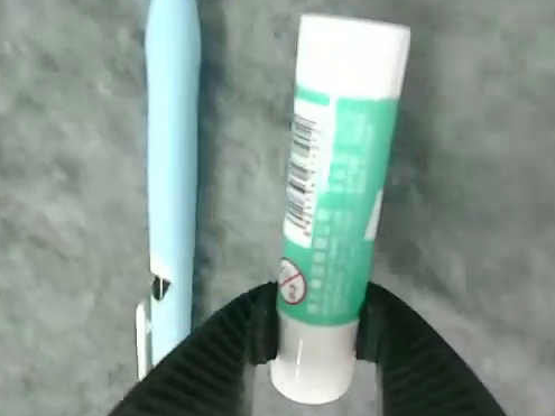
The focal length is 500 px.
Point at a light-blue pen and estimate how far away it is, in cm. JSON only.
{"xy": [170, 142], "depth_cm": 11.4}
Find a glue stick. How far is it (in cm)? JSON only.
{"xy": [332, 194], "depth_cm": 10.0}
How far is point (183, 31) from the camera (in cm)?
10.3
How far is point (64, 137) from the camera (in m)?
0.122
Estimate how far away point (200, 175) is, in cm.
12.6
